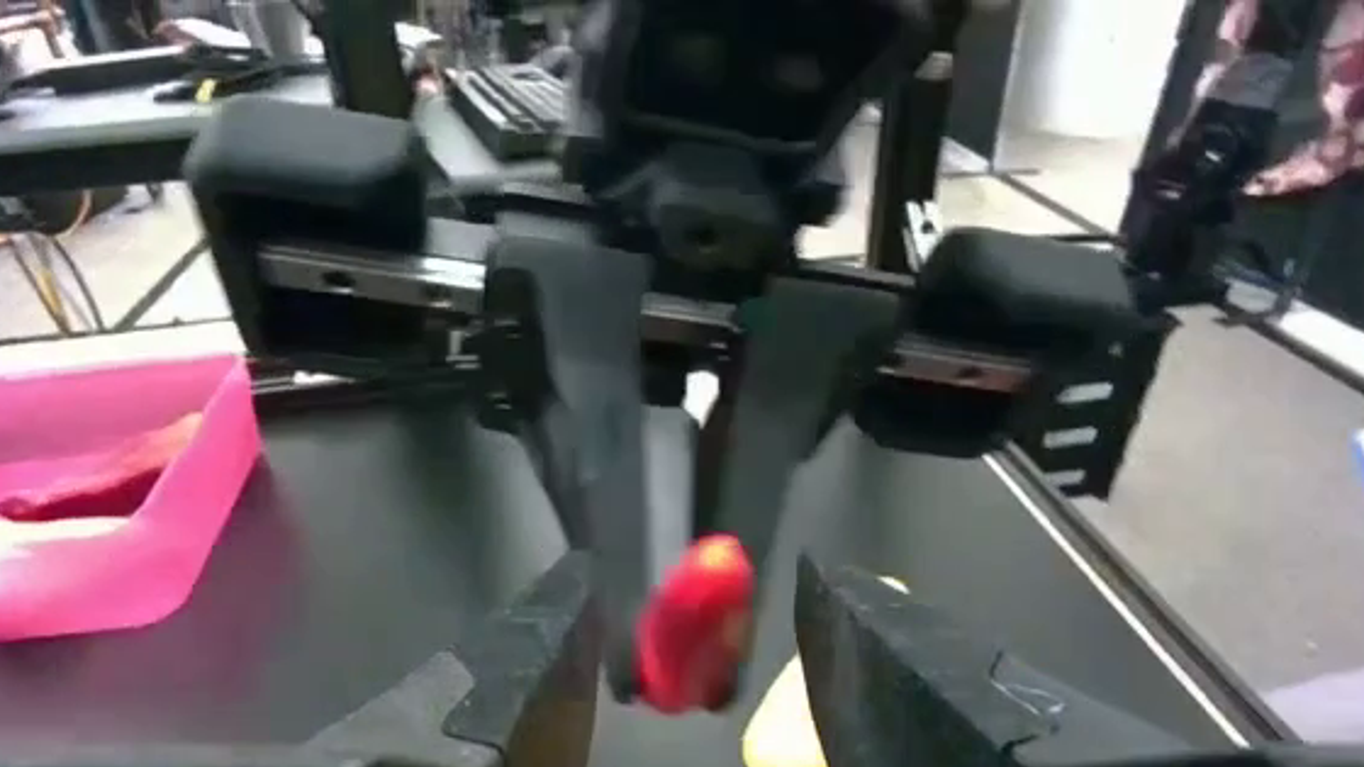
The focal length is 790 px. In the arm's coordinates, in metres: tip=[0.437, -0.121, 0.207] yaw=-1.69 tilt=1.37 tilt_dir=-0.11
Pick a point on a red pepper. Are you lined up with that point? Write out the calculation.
Red pepper: pixel (695, 624)
Where the gripper would land if lowered vertically: (700, 594)
Offset right in the image: about -0.001 m
Offset up in the image: about -0.002 m
Image right, in the arm's axes = (cos(yaw), sin(yaw)) = (cos(-1.69), sin(-1.69)) = (-0.119, -0.993)
Image up, in the arm's axes = (-sin(yaw), cos(yaw)) = (0.993, -0.119)
Move = offset right * image right + offset up * image up = -0.001 * (-0.119, -0.993) + (-0.002) * (0.993, -0.119) = (-0.002, 0.001) m
Target = tip + move = (0.437, -0.121) + (-0.002, 0.001) = (0.435, -0.120) m
Length of the move = sqrt((-0.002)^2 + 0.001^2) = 0.002 m
Lined up (within 0.02 m)? 0.002 < 0.02, so yes
